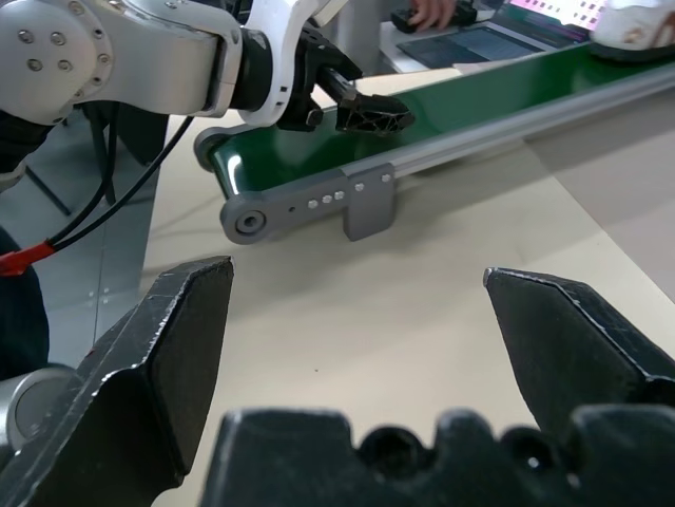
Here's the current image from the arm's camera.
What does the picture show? A robot arm with a black gripper reaches over a green belt on a pale table, seen from between another gripper's dark jaws.
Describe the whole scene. A green conveyor belt with a grey frame runs across a pale tabletop, with a white and black robot arm reaching over it. A laptop and a person's hand are in the background, and a white shoe-like object sits at the far end of the belt. Dark gripper jaws fill the foreground.
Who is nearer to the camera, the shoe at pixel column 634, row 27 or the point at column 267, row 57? the point at column 267, row 57
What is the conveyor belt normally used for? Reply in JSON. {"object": "conveyor belt", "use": "moving items from one place to another"}
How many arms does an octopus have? An octopus has eight arms.
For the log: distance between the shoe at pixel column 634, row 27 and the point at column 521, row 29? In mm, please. around 561 millimetres
